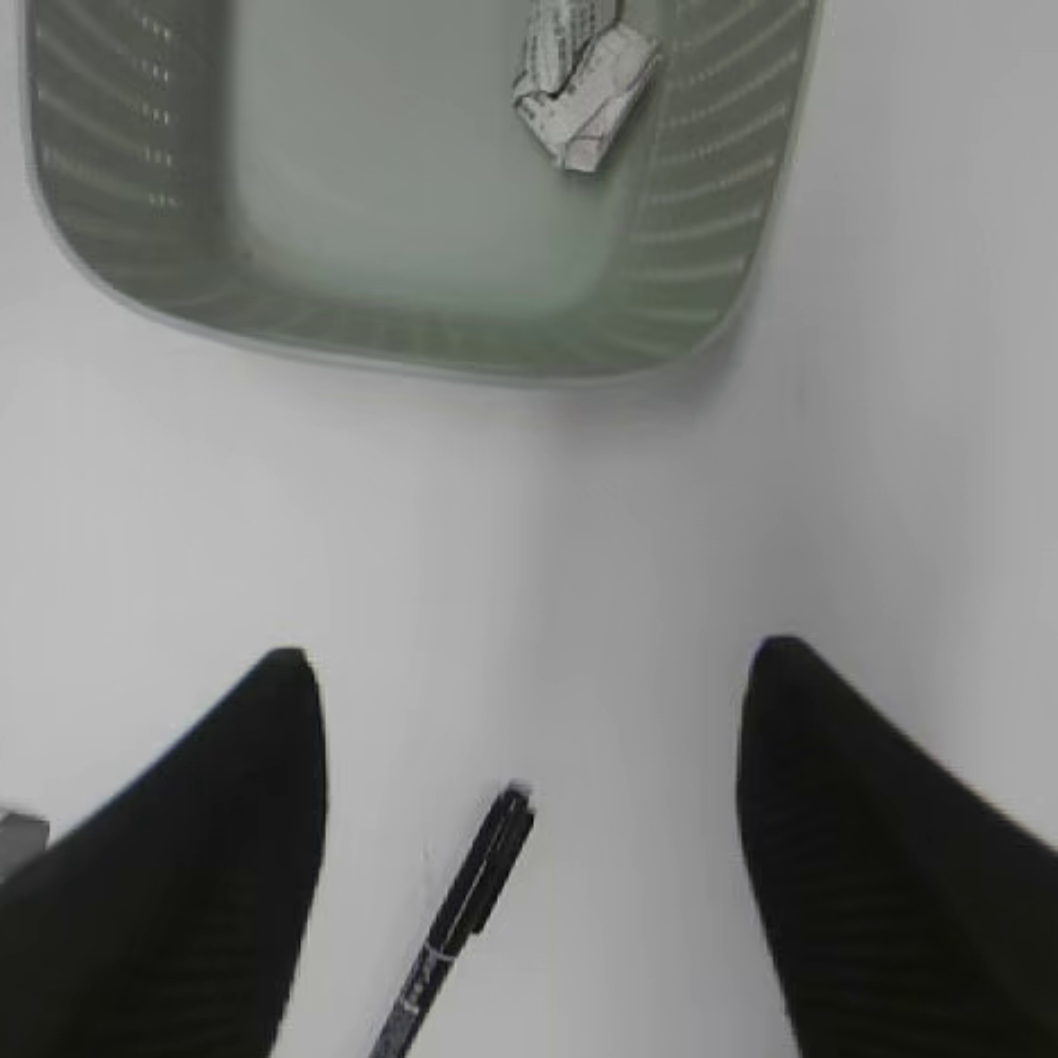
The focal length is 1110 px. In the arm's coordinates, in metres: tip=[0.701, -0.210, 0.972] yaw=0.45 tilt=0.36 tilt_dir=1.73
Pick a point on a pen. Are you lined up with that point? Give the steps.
Pen: at (498, 842)
Where the gripper would land: (453, 531)
Offset right in the image ≈ 0.012 m
Offset up in the image ≈ -0.089 m
Image right, in the arm's axes = (cos(yaw), sin(yaw)) = (cos(0.45), sin(0.45)) = (0.900, 0.435)
Image up, in the arm's axes = (-sin(yaw), cos(yaw)) = (-0.435, 0.900)
Move = offset right * image right + offset up * image up = 0.012 * (0.900, 0.435) + (-0.089) * (-0.435, 0.900) = (0.050, -0.075) m
New position = tip + move = (0.701, -0.210) + (0.050, -0.075) = (0.751, -0.285) m
Distance to move = sqrt(0.050^2 + (-0.075)^2) = 0.090 m
Lined up (within 0.02 m)? 0.090 >= 0.02, so no
